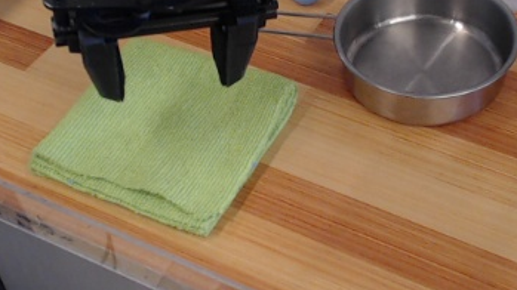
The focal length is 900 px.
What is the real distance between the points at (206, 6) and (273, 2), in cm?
3.1
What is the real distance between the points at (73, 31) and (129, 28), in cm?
2.4
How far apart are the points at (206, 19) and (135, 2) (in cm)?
3.9
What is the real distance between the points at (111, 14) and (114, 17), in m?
0.002
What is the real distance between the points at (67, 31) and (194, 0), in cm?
5.7
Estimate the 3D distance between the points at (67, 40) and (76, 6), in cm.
2.3
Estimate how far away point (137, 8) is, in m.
0.383
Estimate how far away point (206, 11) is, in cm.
40.9
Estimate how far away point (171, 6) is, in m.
0.384
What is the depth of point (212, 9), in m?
0.410
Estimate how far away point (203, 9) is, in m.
0.409
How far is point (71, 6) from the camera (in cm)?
37.7
